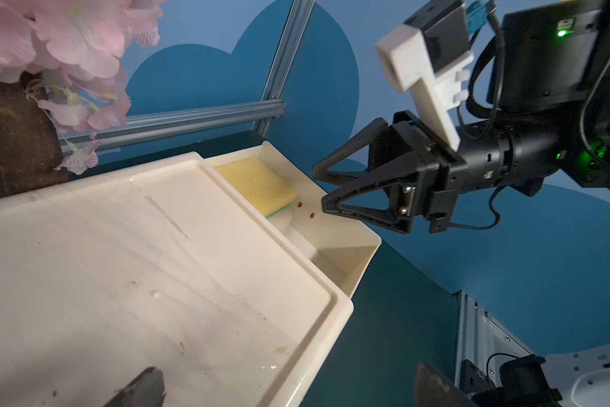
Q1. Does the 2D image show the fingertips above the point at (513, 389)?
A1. Yes.

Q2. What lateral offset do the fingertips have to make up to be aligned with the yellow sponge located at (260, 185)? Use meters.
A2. Probably 0.031 meters left.

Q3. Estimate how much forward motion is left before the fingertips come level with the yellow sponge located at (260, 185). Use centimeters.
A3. Approximately 21.6 centimeters.

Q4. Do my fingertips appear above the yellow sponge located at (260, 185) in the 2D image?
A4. No.

